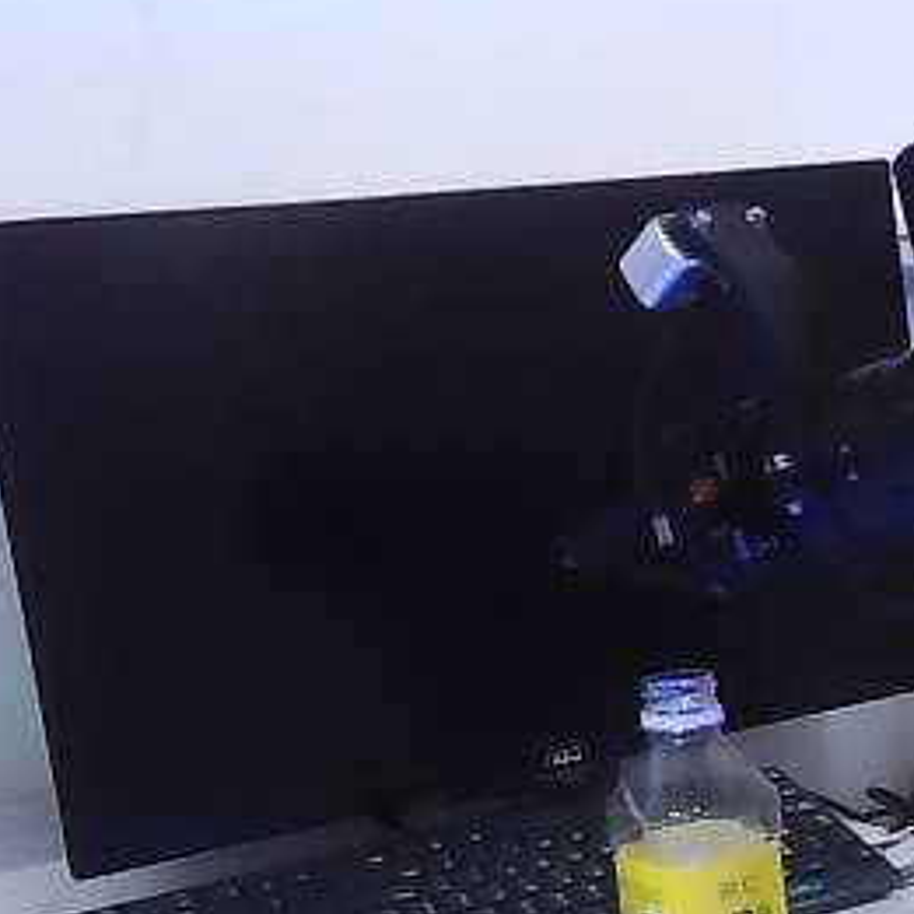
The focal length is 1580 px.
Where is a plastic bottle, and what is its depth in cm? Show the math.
Location: (691, 807)
Edges: (620, 898), (781, 884)
Size in the image = sqrt((781 - 620)^2 + (898 - 884)^2) = 162 px
Physical size ≈ 6.3 cm
Depth = focal length * physical size / size in the image = 1580 * 6.3 / 162 = 61.4 cm
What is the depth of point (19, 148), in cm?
89.2
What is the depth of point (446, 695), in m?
0.893
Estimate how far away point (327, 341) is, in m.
0.847
